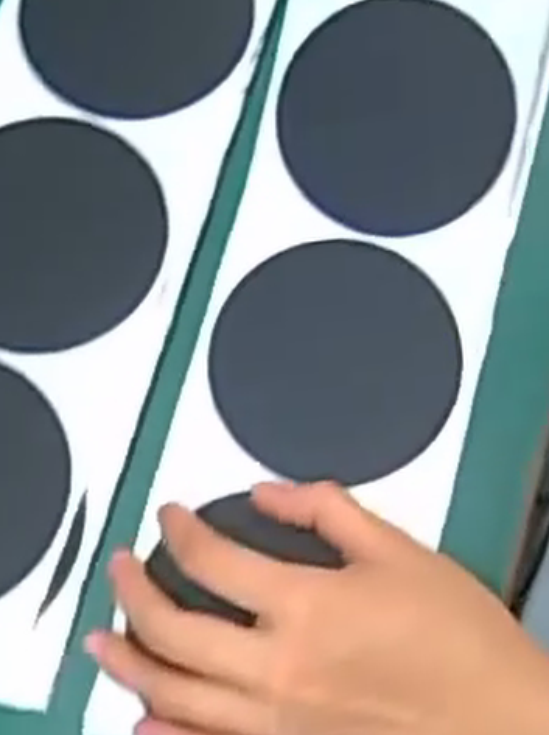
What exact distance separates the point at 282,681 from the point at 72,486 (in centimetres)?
11.3

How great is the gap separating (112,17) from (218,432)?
18.1 centimetres

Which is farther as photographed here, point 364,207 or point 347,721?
point 364,207

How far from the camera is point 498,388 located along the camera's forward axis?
0.476 meters

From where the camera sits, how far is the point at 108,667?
450 millimetres

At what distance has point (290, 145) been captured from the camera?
48.9 cm

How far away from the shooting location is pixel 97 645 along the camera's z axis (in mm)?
454

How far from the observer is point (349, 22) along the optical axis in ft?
1.580

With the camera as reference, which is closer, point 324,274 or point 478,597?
point 478,597

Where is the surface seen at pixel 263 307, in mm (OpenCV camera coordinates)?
(-4, -23, 481)

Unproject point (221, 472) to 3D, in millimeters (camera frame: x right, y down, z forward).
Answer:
(-19, 38, 469)

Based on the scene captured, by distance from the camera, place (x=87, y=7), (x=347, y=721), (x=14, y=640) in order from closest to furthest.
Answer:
(x=347, y=721) < (x=14, y=640) < (x=87, y=7)

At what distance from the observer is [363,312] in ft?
1.565

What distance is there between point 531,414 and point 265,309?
111mm

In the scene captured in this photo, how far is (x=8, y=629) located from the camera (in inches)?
17.93

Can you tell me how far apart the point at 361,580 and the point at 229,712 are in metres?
0.060

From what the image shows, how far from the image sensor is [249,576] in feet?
1.367

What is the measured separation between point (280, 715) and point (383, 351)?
138 millimetres

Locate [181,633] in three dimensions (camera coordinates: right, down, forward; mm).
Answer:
(-30, 87, 426)

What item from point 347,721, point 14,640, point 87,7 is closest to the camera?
point 347,721

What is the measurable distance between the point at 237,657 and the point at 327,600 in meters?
0.035

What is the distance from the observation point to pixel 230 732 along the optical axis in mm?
423
